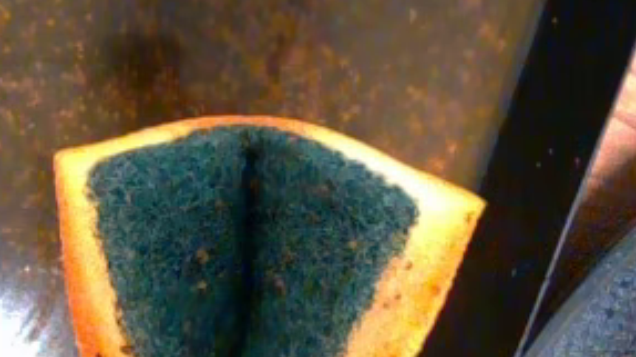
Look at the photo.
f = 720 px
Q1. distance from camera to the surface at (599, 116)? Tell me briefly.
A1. 191 millimeters or so.

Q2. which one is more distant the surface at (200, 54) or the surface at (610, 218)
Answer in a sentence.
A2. The farther one is the surface at (610, 218).

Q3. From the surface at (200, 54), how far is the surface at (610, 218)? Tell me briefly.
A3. Just about 141 millimeters.

